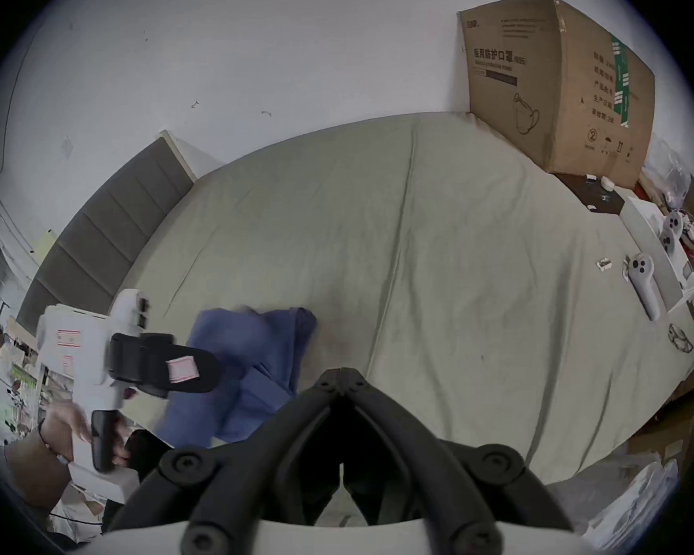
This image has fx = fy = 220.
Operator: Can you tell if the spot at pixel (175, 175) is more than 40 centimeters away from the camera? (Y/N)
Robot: Y.
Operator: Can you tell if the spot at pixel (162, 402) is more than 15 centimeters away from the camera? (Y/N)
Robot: Y.
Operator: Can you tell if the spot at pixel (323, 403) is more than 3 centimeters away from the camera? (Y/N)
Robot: Y.
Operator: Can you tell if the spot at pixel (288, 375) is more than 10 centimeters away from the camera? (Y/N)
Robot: Y.
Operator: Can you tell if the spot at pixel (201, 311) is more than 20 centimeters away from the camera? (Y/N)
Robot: Y.
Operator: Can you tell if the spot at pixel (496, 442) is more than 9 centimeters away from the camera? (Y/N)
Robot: Y.
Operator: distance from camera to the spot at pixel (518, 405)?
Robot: Around 17.3 centimeters.
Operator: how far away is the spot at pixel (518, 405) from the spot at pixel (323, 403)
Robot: Around 24.0 centimeters.
